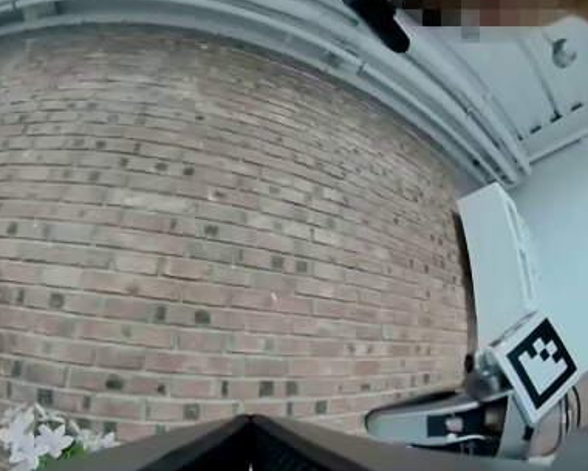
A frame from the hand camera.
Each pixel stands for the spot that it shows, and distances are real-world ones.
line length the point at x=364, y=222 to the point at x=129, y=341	86.2 cm
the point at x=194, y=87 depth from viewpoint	81.0 cm
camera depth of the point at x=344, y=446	6.3 cm
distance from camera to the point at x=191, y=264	55.0 cm
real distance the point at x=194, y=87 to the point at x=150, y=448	104.8 cm
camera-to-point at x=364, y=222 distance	91.2 cm
